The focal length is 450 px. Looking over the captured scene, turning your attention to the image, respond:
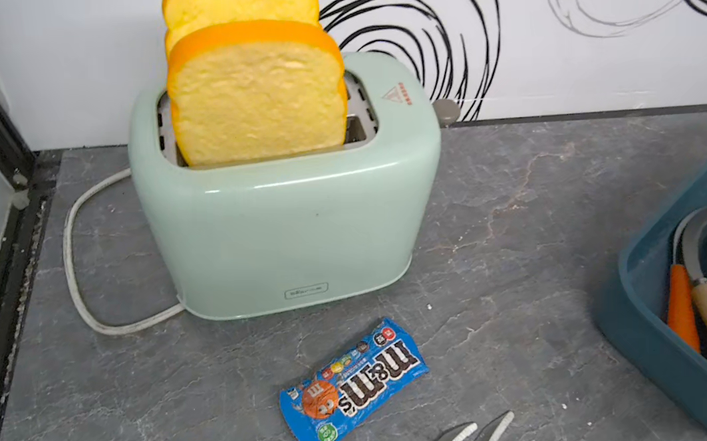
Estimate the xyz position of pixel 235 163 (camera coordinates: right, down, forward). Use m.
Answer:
(-0.079, -0.034, 0.304)

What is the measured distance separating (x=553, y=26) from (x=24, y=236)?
649 mm

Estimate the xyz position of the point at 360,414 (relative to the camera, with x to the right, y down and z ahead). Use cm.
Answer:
(0.6, 15.0, 34.8)

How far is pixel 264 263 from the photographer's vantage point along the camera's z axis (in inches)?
13.33

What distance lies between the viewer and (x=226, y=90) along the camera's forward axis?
257 mm

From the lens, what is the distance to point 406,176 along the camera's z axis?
32.5cm

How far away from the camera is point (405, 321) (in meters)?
0.418

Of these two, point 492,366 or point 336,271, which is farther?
point 492,366

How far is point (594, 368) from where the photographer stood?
405 mm

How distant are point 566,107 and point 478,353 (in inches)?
15.67

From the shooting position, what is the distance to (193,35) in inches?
9.35

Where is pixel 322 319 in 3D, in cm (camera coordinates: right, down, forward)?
(-3.0, 9.0, 41.4)

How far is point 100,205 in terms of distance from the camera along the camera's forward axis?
471 mm

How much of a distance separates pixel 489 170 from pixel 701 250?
23.4 centimetres

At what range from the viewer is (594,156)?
1.901 feet

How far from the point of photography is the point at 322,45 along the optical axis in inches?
10.03

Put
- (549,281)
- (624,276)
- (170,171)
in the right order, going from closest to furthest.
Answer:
(170,171) → (624,276) → (549,281)

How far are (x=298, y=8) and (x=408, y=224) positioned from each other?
0.538 feet

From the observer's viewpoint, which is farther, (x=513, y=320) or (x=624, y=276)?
(x=513, y=320)

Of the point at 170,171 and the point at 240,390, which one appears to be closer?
the point at 170,171

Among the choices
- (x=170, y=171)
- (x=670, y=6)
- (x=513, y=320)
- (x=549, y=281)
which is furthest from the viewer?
(x=670, y=6)

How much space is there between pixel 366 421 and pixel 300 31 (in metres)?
0.276

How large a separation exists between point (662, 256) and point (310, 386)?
0.393m
